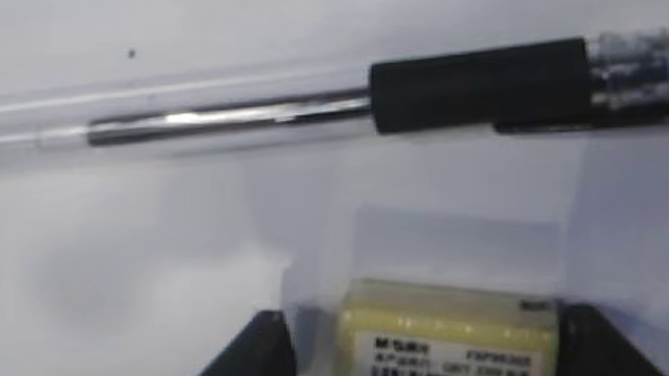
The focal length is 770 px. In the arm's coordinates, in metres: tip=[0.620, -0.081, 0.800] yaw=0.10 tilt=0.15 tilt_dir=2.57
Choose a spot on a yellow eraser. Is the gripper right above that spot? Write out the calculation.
Yellow eraser: pixel (447, 370)
Spot straight below the gripper: (418, 330)
Error right in the picture ≈ 0.005 m
Error up in the picture ≈ 0.002 m
Picture right, in the arm's axes = (cos(yaw), sin(yaw)) = (cos(0.10), sin(0.10)) = (0.995, 0.100)
Picture up, in the arm's axes = (-sin(yaw), cos(yaw)) = (-0.100, 0.995)
Move = error right × picture right + error up × picture up = 0.005 × (0.995, 0.100) + 0.002 × (-0.100, 0.995) = (0.005, 0.002) m
New position = tip + move = (0.620, -0.081) + (0.005, 0.002) = (0.625, -0.079) m
Distance to move = √(0.005² + 0.002²) = 0.005 m
Lined up (within 0.02 m)? 0.005 < 0.02, so yes
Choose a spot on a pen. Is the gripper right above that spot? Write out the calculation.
Pen: pixel (471, 92)
Spot straight below the gripper: (418, 330)
Error right in the picture ≈ 0.008 m
Error up in the picture ≈ 0.040 m
Picture right, in the arm's axes = (cos(yaw), sin(yaw)) = (cos(0.10), sin(0.10)) = (0.995, 0.100)
Picture up, in the arm's axes = (-sin(yaw), cos(yaw)) = (-0.100, 0.995)
Move = error right × picture right + error up × picture up = 0.008 × (0.995, 0.100) + 0.040 × (-0.100, 0.995) = (0.004, 0.041) m
New position = tip + move = (0.620, -0.081) + (0.004, 0.041) = (0.624, -0.040) m
Distance to move = √(0.004² + 0.041²) = 0.041 m
Lined up (within 0.02 m)? 0.041 ≥ 0.02, so no
